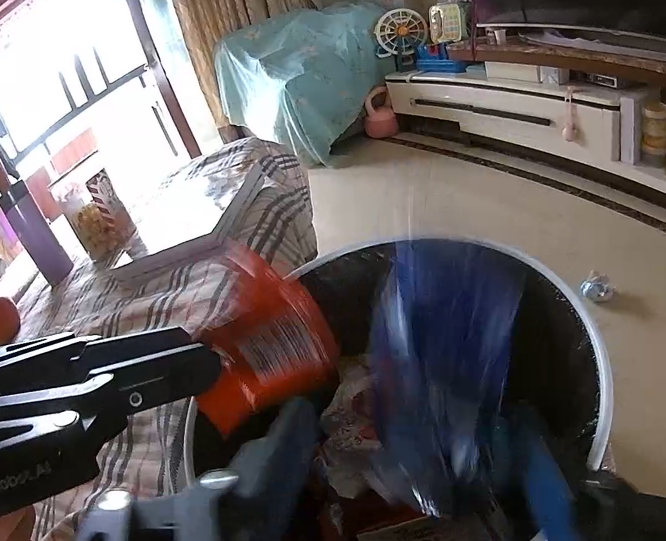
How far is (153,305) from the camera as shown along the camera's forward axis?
316mm

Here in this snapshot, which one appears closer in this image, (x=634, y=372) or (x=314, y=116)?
(x=634, y=372)

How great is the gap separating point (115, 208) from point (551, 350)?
1.908 feet

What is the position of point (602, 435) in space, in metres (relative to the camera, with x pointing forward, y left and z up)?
(0.097, -0.089, -0.055)

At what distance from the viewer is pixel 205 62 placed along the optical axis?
2.132m

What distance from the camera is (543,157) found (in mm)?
1166

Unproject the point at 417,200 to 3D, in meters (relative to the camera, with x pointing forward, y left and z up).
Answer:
(1.298, -0.288, 0.245)

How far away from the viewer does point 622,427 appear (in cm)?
48.1

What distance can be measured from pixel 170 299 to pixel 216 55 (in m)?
2.342

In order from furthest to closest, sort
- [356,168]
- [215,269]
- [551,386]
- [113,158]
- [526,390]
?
1. [113,158]
2. [356,168]
3. [215,269]
4. [526,390]
5. [551,386]

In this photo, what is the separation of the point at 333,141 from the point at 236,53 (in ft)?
2.948

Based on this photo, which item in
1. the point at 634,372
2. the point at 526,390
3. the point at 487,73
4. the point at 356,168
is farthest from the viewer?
the point at 356,168

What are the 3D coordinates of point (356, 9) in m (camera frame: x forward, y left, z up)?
(1.680, -0.048, 1.369)

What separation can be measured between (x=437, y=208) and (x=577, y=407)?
1.142 meters

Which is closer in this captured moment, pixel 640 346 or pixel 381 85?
pixel 640 346

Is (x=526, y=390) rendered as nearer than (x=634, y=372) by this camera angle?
Yes

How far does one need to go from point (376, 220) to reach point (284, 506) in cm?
124.0

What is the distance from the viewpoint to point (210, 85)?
2222 mm

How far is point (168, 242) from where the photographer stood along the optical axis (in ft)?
1.230

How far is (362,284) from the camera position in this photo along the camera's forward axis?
241mm

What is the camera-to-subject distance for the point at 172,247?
0.366 metres

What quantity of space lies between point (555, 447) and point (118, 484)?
248 millimetres

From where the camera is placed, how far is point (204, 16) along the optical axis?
1995 millimetres
